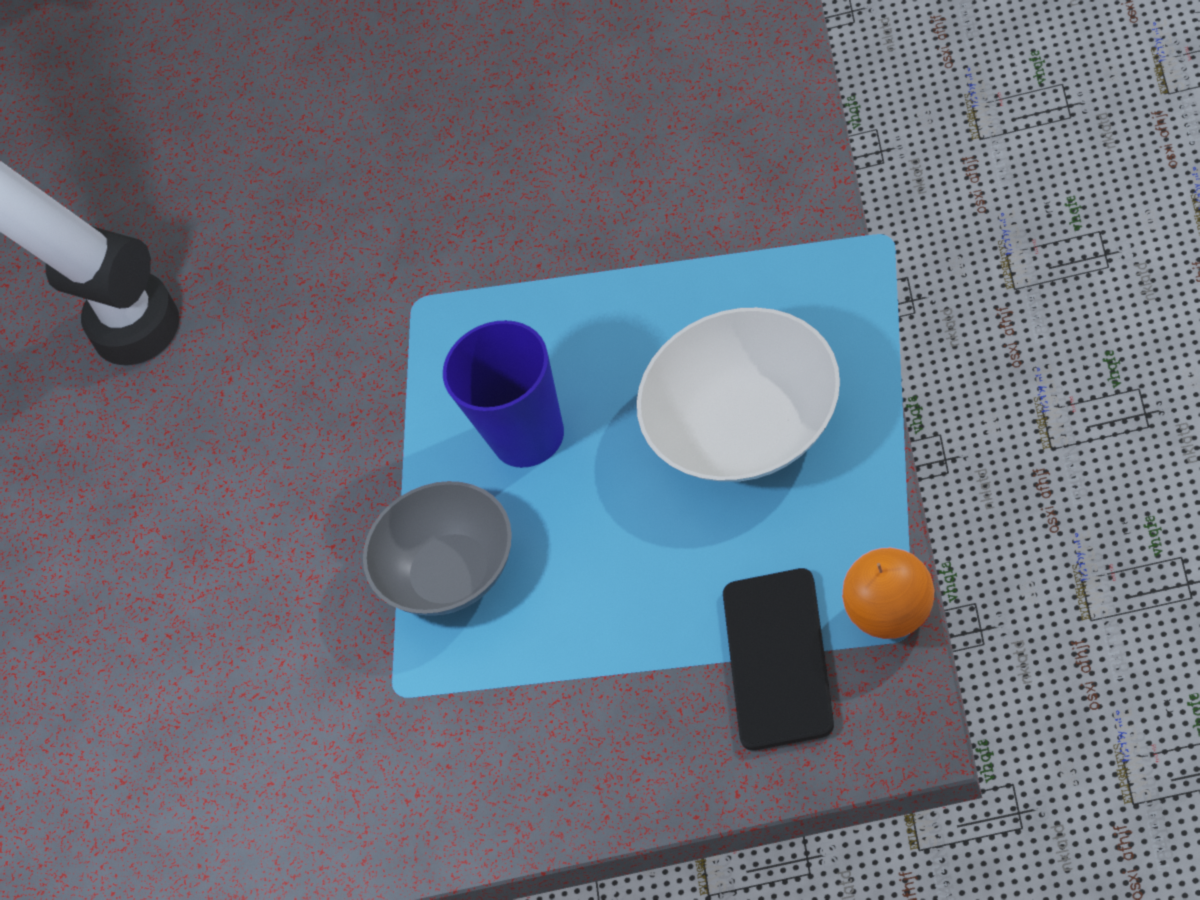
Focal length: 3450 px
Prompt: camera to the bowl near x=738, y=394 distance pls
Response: 2.64 meters

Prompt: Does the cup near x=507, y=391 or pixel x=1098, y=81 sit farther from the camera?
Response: pixel x=1098, y=81

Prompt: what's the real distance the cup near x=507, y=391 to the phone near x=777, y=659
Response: 0.33 meters

